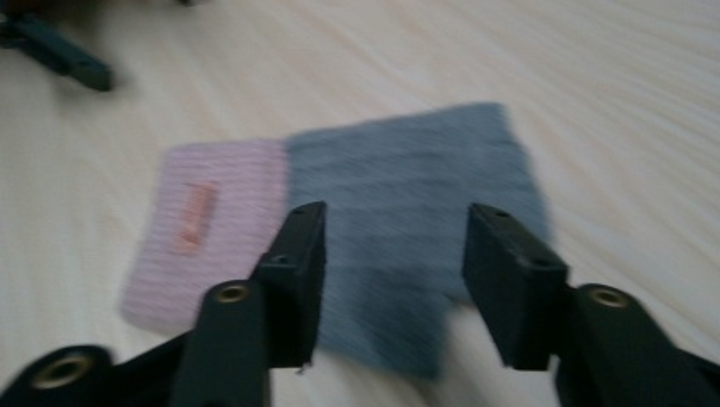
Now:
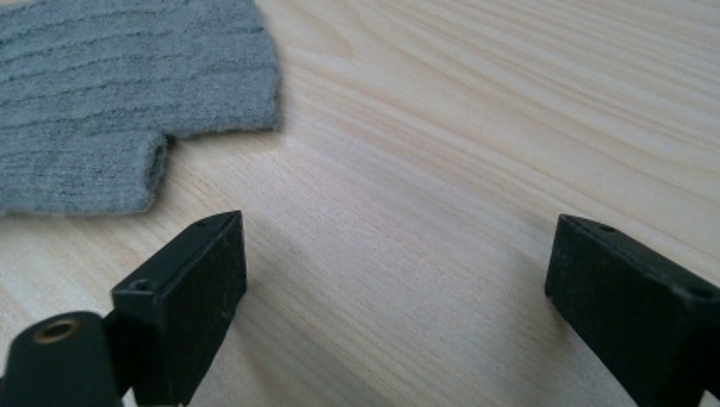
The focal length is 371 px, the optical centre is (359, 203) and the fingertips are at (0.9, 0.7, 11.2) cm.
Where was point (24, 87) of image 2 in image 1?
[341, 226]
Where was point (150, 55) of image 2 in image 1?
[439, 207]
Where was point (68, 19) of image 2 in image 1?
[370, 155]
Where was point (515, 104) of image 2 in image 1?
out of view
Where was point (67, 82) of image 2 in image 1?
[374, 228]
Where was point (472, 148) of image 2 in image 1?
out of view
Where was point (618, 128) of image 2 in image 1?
out of view
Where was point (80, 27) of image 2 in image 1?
[380, 166]
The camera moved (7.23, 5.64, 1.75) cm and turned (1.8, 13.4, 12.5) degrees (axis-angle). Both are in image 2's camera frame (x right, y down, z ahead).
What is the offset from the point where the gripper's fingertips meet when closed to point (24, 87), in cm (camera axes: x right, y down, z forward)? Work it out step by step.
Match in image 1: (341, 226)
Lens distortion: small
Without the rotation = (341, 226) rotated by (-1.8, -13.4, -12.5) degrees = (259, 252)
Shift in x = 259 - 24 = 235 px
Pixels from centre = 259 - 359 = -100 px
Depth = (focal length * move right - pixels from centre * move ahead) / shift = (371 * 7.23 - (-100) * 1.75) / 235 = (2682.33 - (-175)) / 235 = 2857.33 / 235 = 12.2 cm
Right of the camera = (x - centre x) * depth / focal length = (24 - 359) * 12.2 / 371 = -11.0 cm
Down from the camera = (y - centre y) * depth / focal length = (87 - 203) * 12.2 / 371 = -3.8 cm
Offset = (right, down, depth) - fingertips = (-11.0, -3.8, 12.2) - (0.9, 0.7, 11.2) = (-11.9, -4.5, 1.0) cm
Between the fingers? no
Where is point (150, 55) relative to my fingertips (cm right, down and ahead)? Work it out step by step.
Match in image 1: (439, 207)
Lens distortion: small
Without the rotation = (439, 207) rotated by (-1.8, -13.4, -12.5) degrees = (352, 211)
Shift in x = 352 - 150 = 202 px
Pixels from centre = 352 - 359 = -7 px
Depth = (focal length * move right - pixels from centre * move ahead) / shift = (371 * 7.23 - (-7) * 1.75) / 202 = (2682.33 - (-12.25)) / 202 = 2694.58 / 202 = 13.3 cm
Right of the camera = (x - centre x) * depth / focal length = (150 - 359) * 13.3 / 371 = -7.5 cm
Down from the camera = (y - centre y) * depth / focal length = (55 - 203) * 13.3 / 371 = -5.3 cm
Offset = (right, down, depth) - fingertips = (-7.5, -5.3, 13.3) - (0.9, 0.7, 11.2) = (-8.4, -6.0, 2.1) cm
Between the fingers? no
